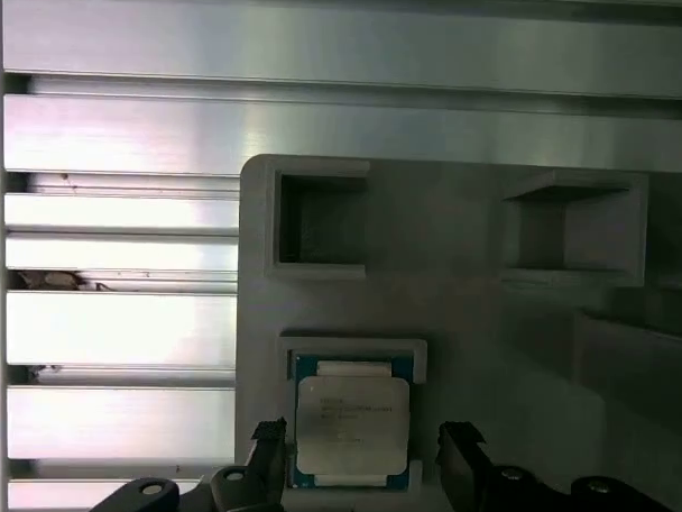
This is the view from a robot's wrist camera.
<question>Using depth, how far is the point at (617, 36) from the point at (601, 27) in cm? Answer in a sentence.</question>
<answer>That's roughly 0.8cm.</answer>
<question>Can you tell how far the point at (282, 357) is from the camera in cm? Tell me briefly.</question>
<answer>16.8cm or so.</answer>
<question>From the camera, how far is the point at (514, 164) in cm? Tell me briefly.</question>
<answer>Depth: 18.4cm.</answer>
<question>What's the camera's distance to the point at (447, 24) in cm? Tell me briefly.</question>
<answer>Approximately 18.6cm.</answer>
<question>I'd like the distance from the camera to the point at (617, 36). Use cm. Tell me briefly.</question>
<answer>19.0cm from the camera.</answer>
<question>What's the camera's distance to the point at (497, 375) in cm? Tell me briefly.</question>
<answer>Estimated at 18.5cm.</answer>
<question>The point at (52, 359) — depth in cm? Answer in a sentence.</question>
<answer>That's 18.1cm.</answer>
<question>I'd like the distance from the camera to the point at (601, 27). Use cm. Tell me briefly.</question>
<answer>18.9cm.</answer>
